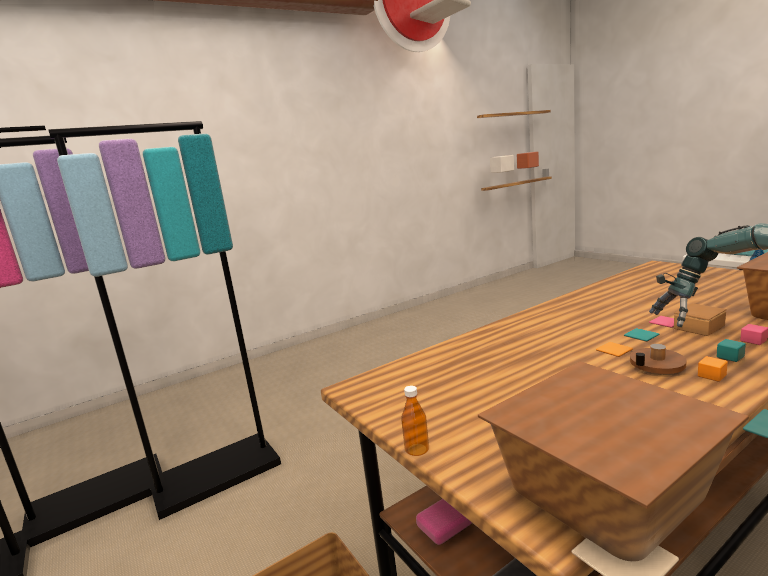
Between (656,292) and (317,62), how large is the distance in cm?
355.4

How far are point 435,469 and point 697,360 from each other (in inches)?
39.45

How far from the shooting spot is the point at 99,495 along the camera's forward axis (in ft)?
8.53

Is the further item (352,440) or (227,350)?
(227,350)

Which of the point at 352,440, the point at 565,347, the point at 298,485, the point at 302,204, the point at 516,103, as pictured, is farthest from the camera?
the point at 516,103

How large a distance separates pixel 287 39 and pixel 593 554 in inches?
174.40

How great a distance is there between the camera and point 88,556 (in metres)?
2.24

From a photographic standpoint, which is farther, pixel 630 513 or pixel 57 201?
pixel 57 201

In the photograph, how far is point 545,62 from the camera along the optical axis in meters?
5.97

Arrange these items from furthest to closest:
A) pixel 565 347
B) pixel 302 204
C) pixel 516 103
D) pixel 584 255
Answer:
1. pixel 584 255
2. pixel 516 103
3. pixel 302 204
4. pixel 565 347

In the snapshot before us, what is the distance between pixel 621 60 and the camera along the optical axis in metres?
5.68

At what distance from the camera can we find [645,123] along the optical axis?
5.63 metres

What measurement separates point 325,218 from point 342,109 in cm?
107.0

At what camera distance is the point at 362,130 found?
4.68 m

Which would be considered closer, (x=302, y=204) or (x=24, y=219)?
(x=24, y=219)

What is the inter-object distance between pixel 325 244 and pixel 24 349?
101.28 inches

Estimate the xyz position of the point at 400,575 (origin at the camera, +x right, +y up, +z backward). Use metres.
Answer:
(0.069, -1.201, -1.936)

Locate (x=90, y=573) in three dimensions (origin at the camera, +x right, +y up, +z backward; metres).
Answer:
(-1.352, -1.315, -2.135)

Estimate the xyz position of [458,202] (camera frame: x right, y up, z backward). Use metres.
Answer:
(0.890, 1.021, -5.538)

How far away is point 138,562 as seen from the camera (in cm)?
216.6

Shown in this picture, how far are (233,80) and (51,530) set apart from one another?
3.42 metres

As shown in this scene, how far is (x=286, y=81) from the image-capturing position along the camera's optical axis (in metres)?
4.19

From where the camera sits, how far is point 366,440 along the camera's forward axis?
1.67m
